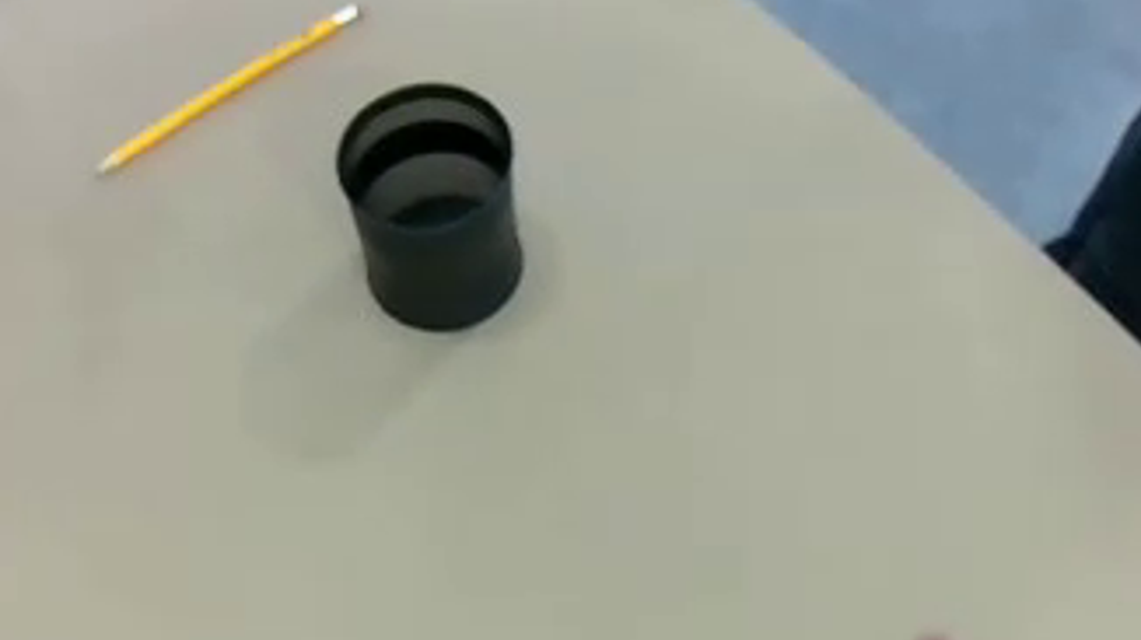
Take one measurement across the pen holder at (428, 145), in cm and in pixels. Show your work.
Real size ≈ 12.1 cm
Edges: (419, 85), (437, 329)
Apparent size = √((437 − 419)² + (329 − 85)²) = 245 px
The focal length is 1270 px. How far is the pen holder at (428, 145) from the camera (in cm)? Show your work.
Depth = focal length × real size ÷ apparent size = 1270 × 12.1 ÷ 245 = 62.7 cm
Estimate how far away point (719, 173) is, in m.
0.68
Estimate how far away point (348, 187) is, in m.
0.57
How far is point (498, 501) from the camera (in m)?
0.61
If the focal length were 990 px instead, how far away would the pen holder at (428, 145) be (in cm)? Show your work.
Depth = focal length × real size ÷ apparent size = 990 × 12.1 ÷ 245 = 48.9 cm
